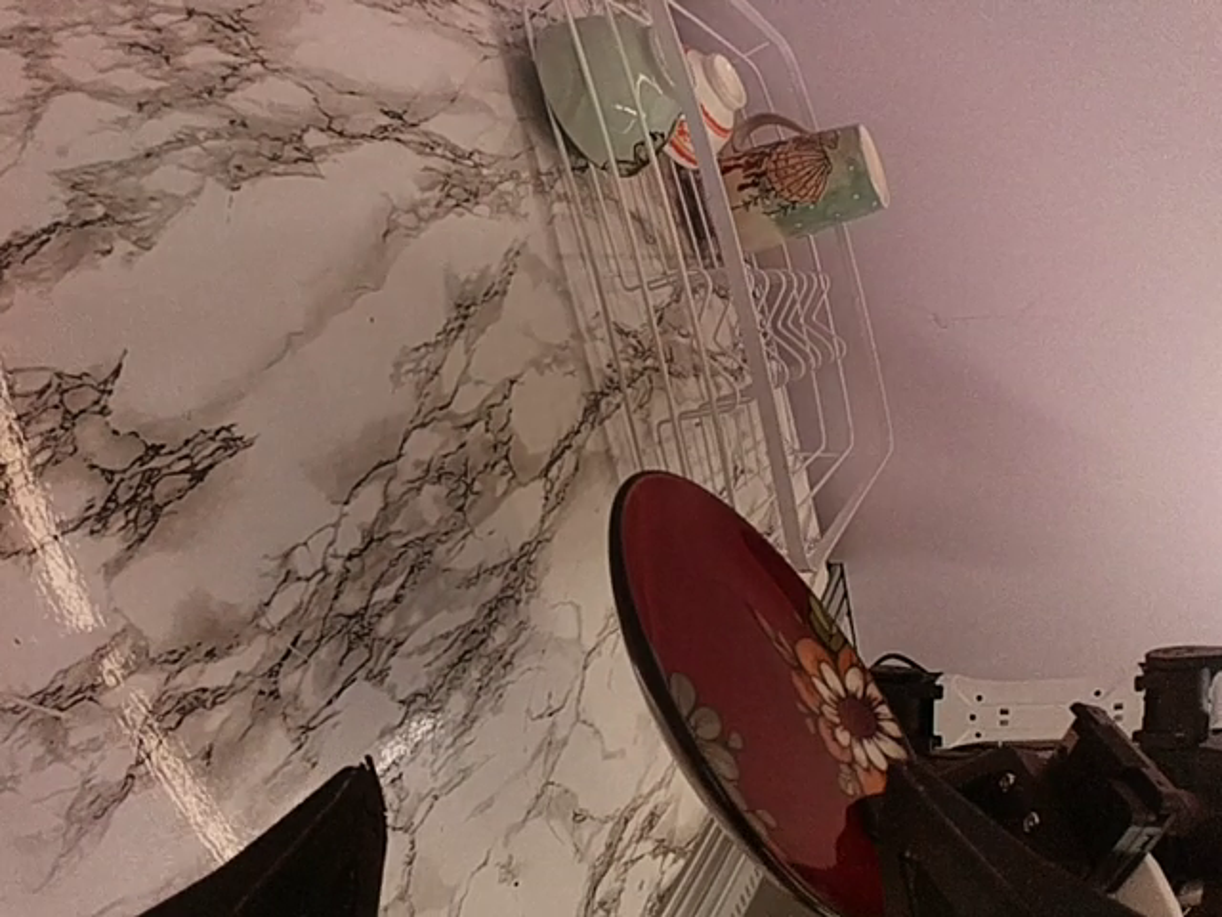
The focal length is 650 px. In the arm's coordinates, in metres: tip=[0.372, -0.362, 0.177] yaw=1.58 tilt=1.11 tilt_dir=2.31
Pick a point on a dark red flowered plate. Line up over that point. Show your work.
Dark red flowered plate: pixel (778, 725)
Spot straight below the gripper: (228, 689)
Gap right in the image ≈ 0.087 m
Gap up in the image ≈ -0.003 m
Image right, in the arm's axes = (cos(yaw), sin(yaw)) = (cos(1.58), sin(1.58)) = (-0.009, 1.000)
Image up, in the arm's axes = (-sin(yaw), cos(yaw)) = (-1.000, -0.009)
Move = gap right × image right + gap up × image up = 0.087 × (-0.009, 1.000) + (-0.003) × (-1.000, -0.009) = (0.002, 0.087) m
New position = tip + move = (0.372, -0.362) + (0.002, 0.087) = (0.374, -0.275) m
Distance to move = √(0.002² + 0.087²) = 0.087 m
Lined up before the move (within 0.02 m)? 0.087 ≥ 0.02, so no
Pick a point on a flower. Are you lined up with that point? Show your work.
Flower: pixel (854, 721)
Spot straight below the gripper: (228, 689)
Gap right in the image ≈ 0.144 m
Gap up in the image ≈ -0.012 m
Image right, in the arm's axes = (cos(yaw), sin(yaw)) = (cos(1.58), sin(1.58)) = (-0.009, 1.000)
Image up, in the arm's axes = (-sin(yaw), cos(yaw)) = (-1.000, -0.009)
Move = gap right × image right + gap up × image up = 0.144 × (-0.009, 1.000) + (-0.012) × (-1.000, -0.009) = (0.011, 0.144) m
New position = tip + move = (0.372, -0.362) + (0.011, 0.144) = (0.383, -0.218) m
Distance to move = √(0.011² + 0.144²) = 0.144 m
Lined up (within 0.02 m)? 0.144 ≥ 0.02, so no
